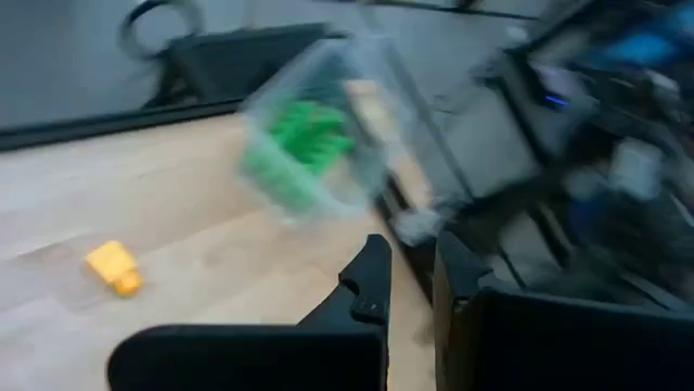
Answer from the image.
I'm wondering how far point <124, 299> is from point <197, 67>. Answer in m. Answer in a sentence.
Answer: Point <197, 67> and point <124, 299> sit about 0.67 m from each other.
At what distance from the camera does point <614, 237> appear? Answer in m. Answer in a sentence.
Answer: Seen from the camera, point <614, 237> lies at a depth of 0.35 m.
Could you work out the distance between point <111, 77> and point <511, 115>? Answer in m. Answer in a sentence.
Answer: In the real scene, point <111, 77> and point <511, 115> are separated by 1.41 m, point to point.
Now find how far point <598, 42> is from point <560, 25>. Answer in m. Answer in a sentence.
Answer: Going straight from point <560, 25> to point <598, 42> covers 0.10 m.
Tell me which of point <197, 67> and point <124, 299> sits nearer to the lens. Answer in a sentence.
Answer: The nearer to the camera, of point <197, 67> and point <124, 299>, is point <124, 299>.
